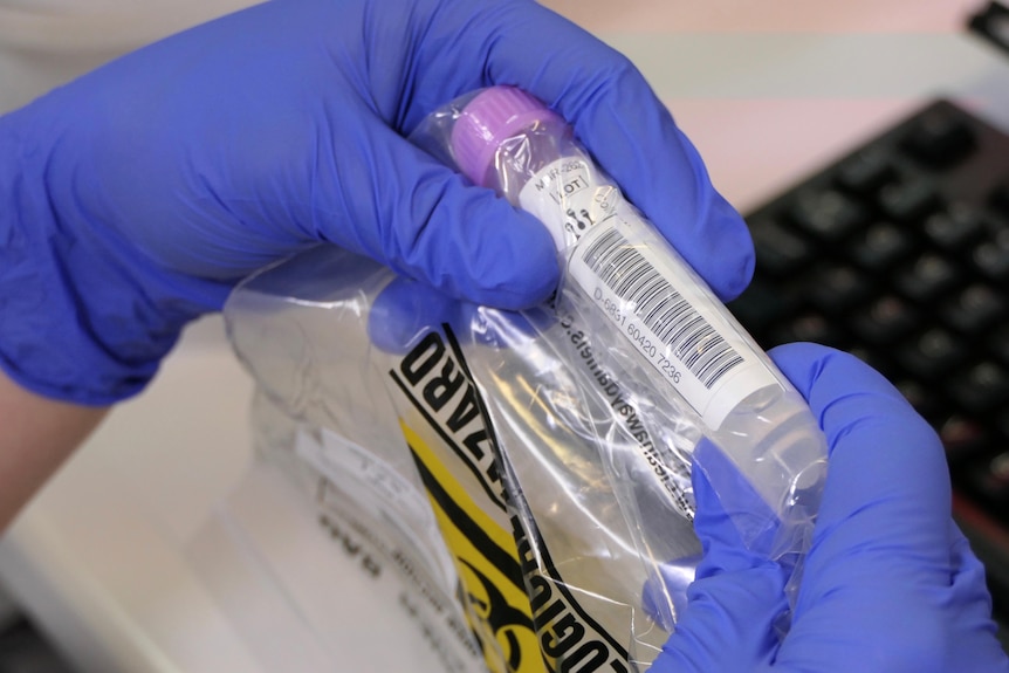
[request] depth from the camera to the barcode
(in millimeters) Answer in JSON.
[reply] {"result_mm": 203}
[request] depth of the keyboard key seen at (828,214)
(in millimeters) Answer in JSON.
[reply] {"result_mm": 301}
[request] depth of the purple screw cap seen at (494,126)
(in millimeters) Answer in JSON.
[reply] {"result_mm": 222}
